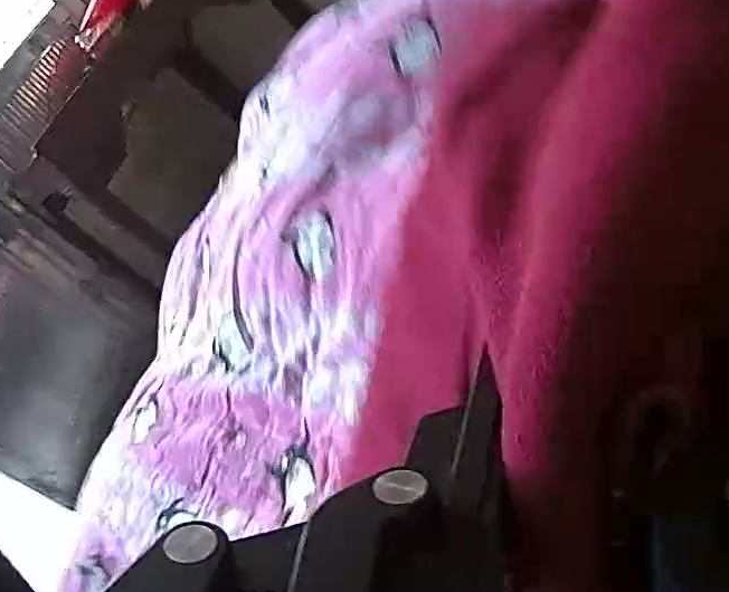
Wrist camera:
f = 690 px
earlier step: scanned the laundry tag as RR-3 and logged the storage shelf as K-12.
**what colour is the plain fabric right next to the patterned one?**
it's a deep pinkish red.

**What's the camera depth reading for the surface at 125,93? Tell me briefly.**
Maybe 165.8 centimetres.

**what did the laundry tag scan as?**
it was RR-3

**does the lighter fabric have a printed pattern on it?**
yes, it does

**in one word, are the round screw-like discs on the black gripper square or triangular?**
neither

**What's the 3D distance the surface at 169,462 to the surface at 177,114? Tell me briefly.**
About 233.1 centimetres, straight-line.

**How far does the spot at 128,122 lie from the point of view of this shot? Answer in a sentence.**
That's 167.3 centimetres.

